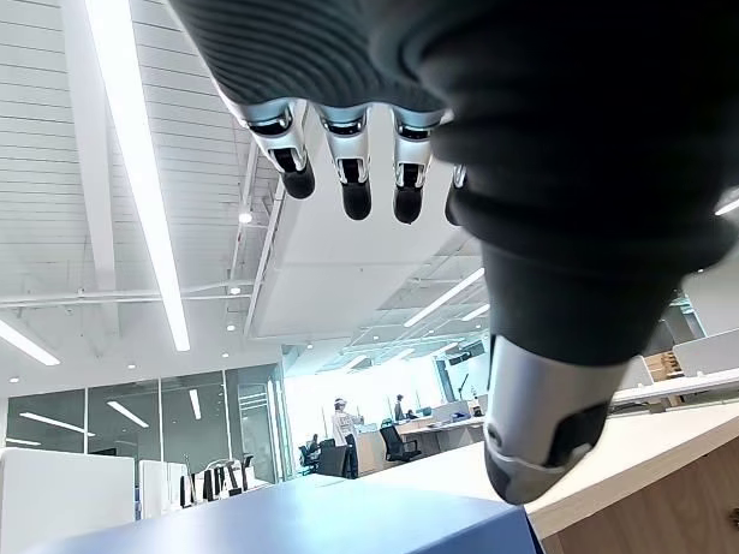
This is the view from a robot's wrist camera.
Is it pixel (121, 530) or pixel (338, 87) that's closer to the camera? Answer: pixel (338, 87)
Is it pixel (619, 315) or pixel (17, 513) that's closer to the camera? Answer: pixel (619, 315)
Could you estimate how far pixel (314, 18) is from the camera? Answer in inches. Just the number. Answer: 2.6
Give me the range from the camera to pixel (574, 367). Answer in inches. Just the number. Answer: 2.4
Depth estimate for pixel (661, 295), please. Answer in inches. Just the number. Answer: 2.2
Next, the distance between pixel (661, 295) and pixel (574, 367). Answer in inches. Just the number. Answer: 0.7
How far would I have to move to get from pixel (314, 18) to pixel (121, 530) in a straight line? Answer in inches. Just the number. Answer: 10.9
